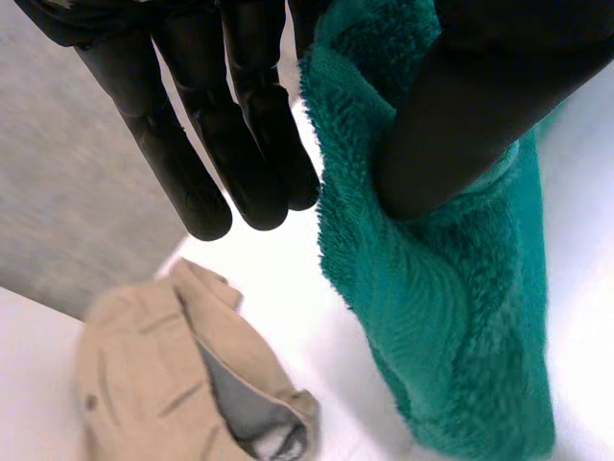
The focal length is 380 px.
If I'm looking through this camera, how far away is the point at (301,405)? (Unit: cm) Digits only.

29.1

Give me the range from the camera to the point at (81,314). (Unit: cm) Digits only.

67.3

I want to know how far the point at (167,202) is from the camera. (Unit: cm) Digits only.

69.0

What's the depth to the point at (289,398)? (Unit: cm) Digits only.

30.9

